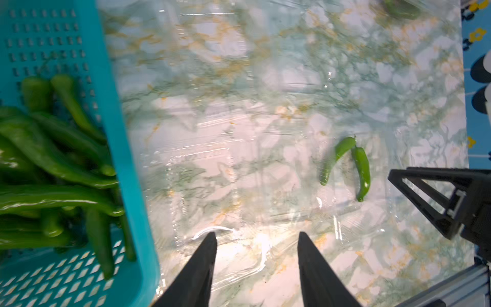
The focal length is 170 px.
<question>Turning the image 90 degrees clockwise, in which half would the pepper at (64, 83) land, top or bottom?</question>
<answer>Top</answer>
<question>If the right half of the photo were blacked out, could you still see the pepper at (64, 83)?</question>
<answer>Yes</answer>
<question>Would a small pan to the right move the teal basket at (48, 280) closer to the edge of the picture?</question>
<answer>Yes</answer>
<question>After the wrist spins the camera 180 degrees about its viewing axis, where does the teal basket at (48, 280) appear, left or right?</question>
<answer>Right</answer>
